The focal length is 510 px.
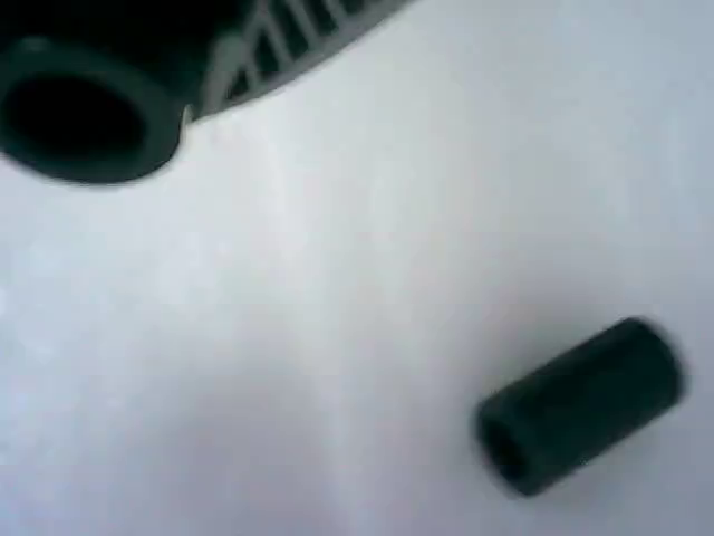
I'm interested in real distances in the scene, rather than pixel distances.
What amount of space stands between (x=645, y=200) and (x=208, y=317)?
99 mm

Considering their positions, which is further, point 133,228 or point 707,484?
point 707,484

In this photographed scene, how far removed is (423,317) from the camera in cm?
9.7

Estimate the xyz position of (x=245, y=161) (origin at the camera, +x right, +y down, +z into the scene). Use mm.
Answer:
(-18, -17, 89)

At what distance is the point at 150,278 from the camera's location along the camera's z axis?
3.25 inches

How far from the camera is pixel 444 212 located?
0.329 ft

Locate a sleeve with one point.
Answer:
(79, 113)

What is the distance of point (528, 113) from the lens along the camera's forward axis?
0.109 metres

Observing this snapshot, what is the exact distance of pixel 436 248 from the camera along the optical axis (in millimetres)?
99

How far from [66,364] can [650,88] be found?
0.135m

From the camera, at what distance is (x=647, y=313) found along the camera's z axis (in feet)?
0.371

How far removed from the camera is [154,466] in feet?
0.263

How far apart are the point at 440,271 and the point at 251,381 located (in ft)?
0.134

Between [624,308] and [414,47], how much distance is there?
0.071 meters

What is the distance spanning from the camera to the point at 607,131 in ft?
0.378

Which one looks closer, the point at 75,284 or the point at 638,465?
the point at 75,284

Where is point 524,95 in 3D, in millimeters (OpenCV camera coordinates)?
(37, -35, 109)
